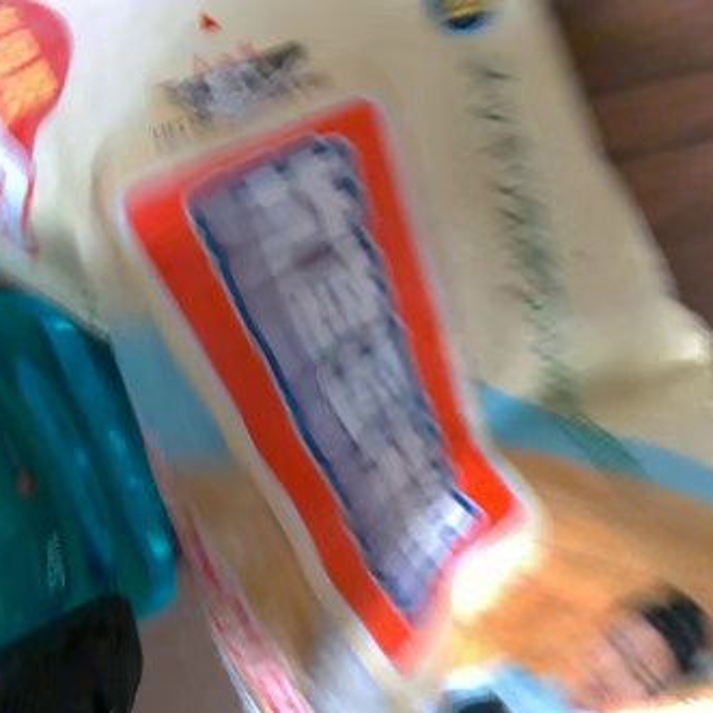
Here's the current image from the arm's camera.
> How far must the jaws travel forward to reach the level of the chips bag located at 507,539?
0.026 meters.
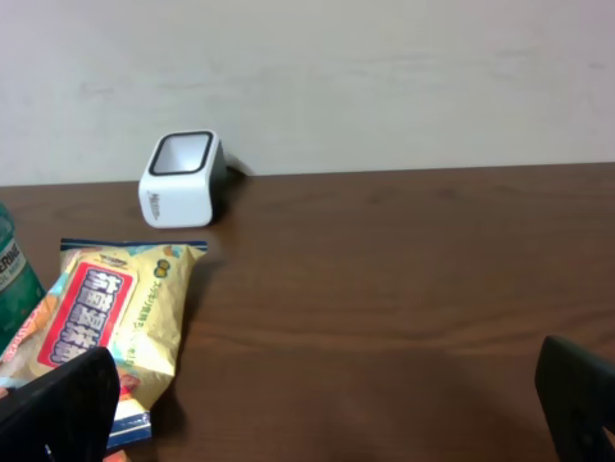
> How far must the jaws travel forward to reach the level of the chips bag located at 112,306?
0.199 meters.
